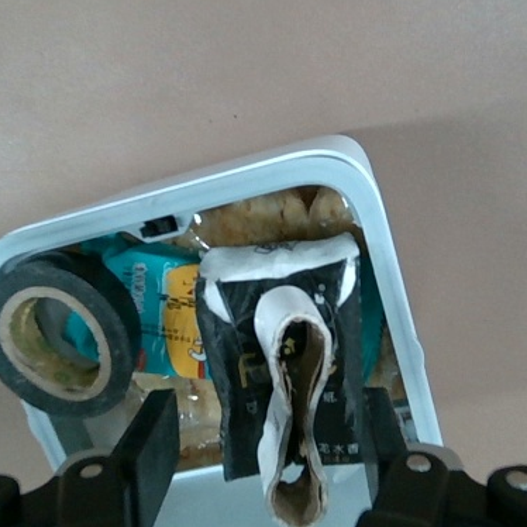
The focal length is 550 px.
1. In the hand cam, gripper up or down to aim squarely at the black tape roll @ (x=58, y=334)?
Up.
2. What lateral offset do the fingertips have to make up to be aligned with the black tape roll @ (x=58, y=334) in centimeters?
Left by 8 cm.
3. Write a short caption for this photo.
A white bin holding snack packages and a roll of black tape sits in front of a robot gripper.
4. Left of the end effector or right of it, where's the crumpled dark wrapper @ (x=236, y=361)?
Left.
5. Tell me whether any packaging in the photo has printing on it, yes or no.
Yes, it does.
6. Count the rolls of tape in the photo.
There is one roll of tape.
